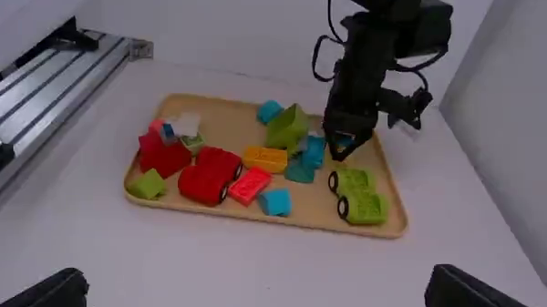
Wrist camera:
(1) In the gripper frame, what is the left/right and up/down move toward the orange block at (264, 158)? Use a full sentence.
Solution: The in-plane displacement from the gripper axis to the orange block at (264, 158) amounts to 0.9 centimeters right and 15.5 centimeters down.
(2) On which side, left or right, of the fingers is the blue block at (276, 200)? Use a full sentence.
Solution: Compared with the jaws, the blue block at (276, 200) is off to the right.
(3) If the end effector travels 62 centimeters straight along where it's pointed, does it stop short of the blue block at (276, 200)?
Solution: No
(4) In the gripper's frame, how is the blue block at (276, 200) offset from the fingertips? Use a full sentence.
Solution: The hand-frame displacement from the fingertips to the blue block at (276, 200) is 2.3 centimeters right, 17.6 centimeters down and 31.2 centimeters forward.
